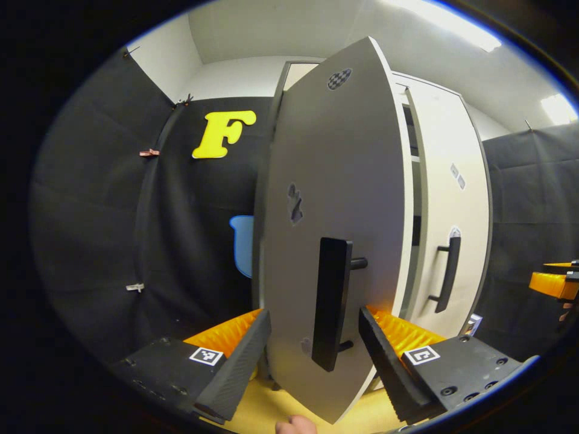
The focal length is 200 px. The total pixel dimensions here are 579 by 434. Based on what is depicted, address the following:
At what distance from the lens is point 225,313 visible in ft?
2.640

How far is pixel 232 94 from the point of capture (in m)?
0.876

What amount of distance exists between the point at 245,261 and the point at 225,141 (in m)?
0.655

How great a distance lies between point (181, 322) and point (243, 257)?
577 mm

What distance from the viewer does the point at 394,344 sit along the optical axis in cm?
7.4

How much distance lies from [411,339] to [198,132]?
1.096 metres

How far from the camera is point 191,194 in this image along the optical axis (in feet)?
2.665

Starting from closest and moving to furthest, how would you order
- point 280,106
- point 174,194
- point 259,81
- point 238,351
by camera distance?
point 238,351
point 280,106
point 174,194
point 259,81

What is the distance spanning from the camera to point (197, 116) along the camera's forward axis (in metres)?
0.834

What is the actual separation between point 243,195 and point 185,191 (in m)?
0.290

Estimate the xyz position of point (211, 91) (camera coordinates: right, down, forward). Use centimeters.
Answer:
(-50.7, -85.2, 86.3)

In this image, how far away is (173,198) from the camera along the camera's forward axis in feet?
2.598

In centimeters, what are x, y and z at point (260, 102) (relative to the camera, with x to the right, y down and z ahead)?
(-18.1, -71.1, 88.4)

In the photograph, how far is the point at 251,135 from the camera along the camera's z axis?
2.831ft

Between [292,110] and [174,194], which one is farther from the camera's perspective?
[174,194]

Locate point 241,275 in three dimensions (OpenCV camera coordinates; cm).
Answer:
(-22.4, 30.0, 82.4)

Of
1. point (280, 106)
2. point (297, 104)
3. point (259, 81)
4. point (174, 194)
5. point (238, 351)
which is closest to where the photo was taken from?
point (238, 351)

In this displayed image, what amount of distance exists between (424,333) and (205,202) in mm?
894

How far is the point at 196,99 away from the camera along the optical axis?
0.845 meters

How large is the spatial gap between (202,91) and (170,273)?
1.167m

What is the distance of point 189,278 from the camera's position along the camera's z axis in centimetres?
79.0

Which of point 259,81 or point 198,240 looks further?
point 259,81

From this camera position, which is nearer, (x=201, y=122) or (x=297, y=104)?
(x=297, y=104)
